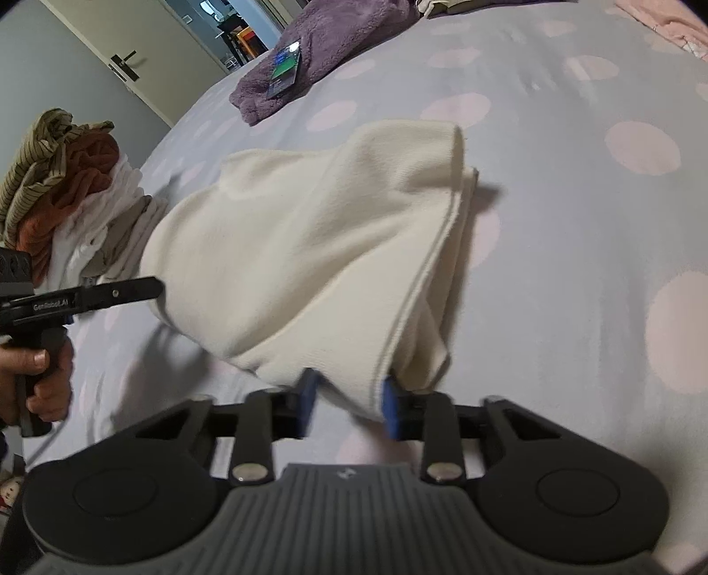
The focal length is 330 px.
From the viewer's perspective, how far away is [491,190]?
20.2 cm

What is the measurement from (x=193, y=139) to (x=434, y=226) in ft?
2.589

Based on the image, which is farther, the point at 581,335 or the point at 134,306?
the point at 134,306

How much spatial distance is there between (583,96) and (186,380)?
17.08 inches

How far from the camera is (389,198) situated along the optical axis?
0.530 feet

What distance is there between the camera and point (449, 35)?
1.189 ft

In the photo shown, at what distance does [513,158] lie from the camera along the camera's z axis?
206 millimetres

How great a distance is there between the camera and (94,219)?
1.371ft

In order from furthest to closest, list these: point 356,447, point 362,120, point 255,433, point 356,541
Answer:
point 362,120 > point 356,447 > point 255,433 > point 356,541

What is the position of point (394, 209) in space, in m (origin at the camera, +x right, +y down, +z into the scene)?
(0.020, -0.044, 0.162)

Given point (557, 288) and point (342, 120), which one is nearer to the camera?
point (557, 288)

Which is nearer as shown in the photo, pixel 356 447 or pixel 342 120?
pixel 356 447

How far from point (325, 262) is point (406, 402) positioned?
88 mm

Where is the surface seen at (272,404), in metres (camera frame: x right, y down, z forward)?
(-0.023, 0.029, 0.088)

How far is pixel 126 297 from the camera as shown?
0.693 ft

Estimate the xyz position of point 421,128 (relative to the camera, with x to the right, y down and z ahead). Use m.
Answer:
(0.036, -0.091, 0.158)

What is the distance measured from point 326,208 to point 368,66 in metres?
0.393

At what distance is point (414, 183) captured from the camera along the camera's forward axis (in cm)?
15.9

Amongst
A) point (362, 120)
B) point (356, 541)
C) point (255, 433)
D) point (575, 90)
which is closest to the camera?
point (356, 541)

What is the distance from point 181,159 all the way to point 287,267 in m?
0.691

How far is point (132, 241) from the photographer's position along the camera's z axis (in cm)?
46.2

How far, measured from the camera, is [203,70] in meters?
1.791

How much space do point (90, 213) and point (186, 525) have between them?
587 mm
